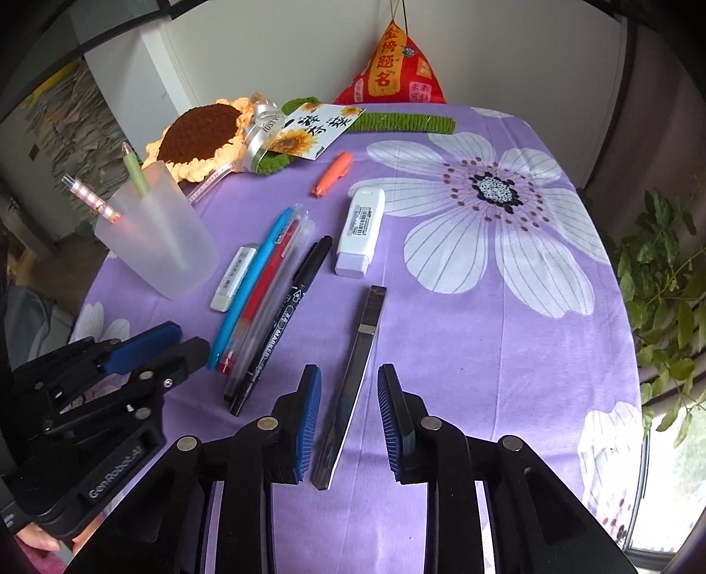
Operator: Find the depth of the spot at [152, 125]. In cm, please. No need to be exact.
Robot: 46 cm
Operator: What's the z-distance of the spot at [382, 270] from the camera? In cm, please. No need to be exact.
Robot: 18 cm
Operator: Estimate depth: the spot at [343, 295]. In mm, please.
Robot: 180 mm
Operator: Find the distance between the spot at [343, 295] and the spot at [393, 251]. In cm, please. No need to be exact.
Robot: 5 cm
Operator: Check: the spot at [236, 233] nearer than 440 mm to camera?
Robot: Yes
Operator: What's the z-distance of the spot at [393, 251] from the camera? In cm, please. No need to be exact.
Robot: 19 cm
